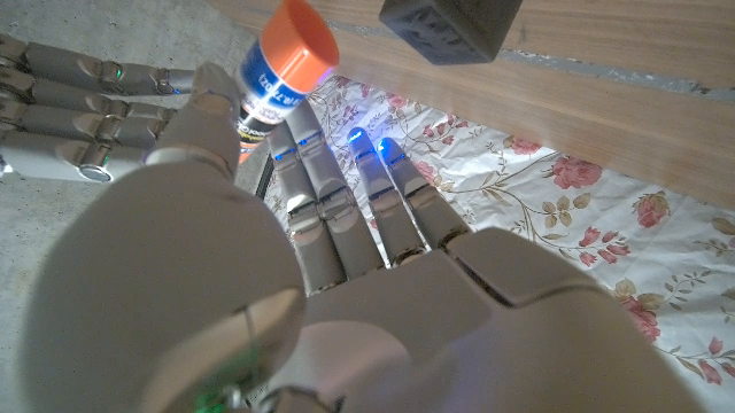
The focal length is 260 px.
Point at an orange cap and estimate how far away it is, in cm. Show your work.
Location: (296, 39)
Endpoints: (273, 70), (323, 20)
Size in pixels = sqrt((323 - 273)^2 + (70 - 20)^2) = 71 px
Physical size: about 2.6 cm
Depth = focal length * physical size / size in pixels = 260 * 2.6 / 71 = 9.5 cm
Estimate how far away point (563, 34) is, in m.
0.180
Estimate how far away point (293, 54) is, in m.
0.091
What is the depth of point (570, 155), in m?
0.412
